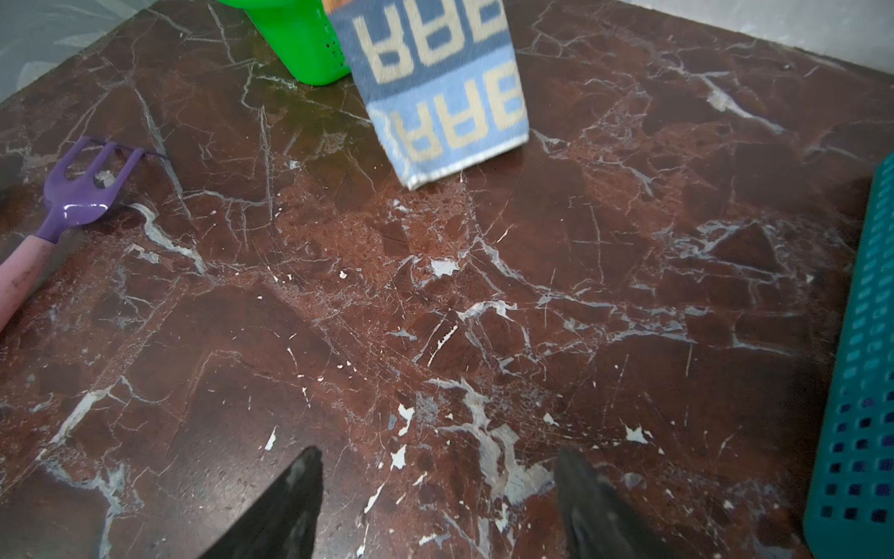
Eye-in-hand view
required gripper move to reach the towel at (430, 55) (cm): 0.1 to the left, then 12.1 up, then 20.5 forward
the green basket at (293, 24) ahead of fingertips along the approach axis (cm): 26.6
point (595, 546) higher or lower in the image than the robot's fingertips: lower
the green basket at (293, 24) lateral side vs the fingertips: left
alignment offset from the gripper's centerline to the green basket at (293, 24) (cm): 11.5 to the left, then 14.9 up
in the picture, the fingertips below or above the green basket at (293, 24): below
